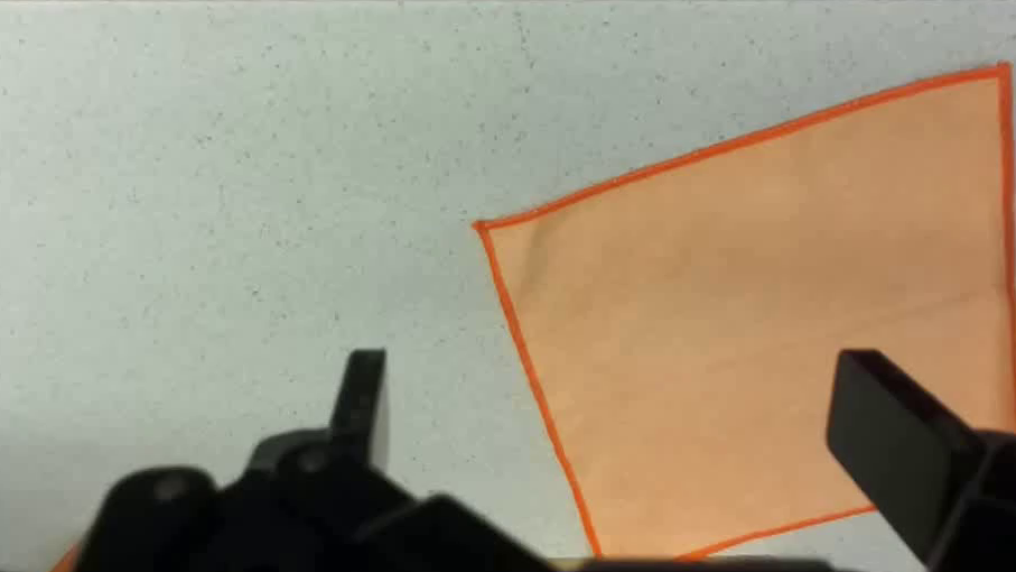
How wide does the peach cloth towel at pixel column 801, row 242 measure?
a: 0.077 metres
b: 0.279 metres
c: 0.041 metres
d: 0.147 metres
b: 0.279 metres

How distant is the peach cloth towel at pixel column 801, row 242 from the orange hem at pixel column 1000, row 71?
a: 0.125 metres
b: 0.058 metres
a: 0.125 metres

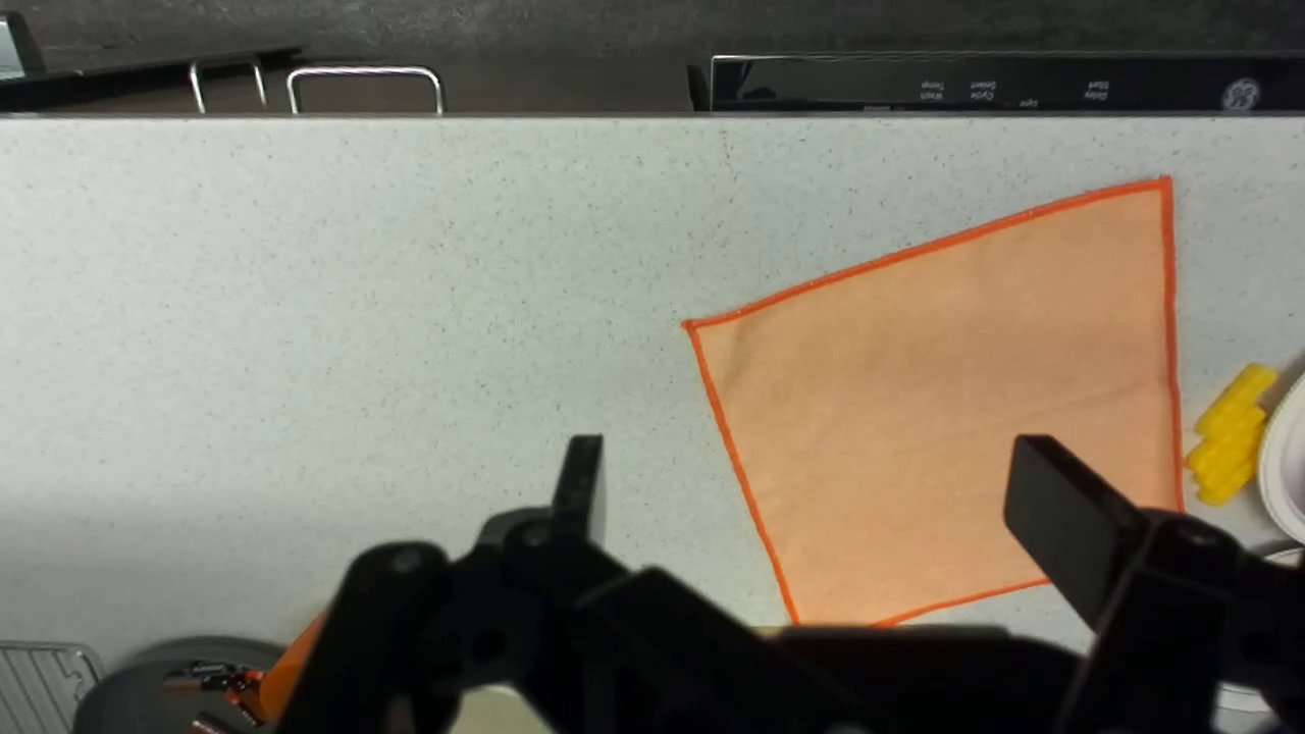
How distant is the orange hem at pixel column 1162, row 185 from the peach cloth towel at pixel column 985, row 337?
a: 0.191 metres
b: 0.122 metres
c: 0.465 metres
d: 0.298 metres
b: 0.122 metres

